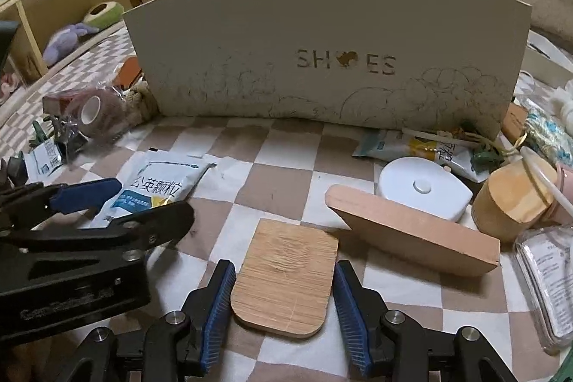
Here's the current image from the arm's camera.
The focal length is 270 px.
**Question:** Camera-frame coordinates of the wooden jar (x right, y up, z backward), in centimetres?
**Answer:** 12.4, -0.1, -10.6

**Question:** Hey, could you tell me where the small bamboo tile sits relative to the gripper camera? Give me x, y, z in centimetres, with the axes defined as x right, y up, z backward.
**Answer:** 0.0, -3.6, -11.0

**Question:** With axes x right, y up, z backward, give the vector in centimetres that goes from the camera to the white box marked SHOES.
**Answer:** 2.5, 10.2, -13.8

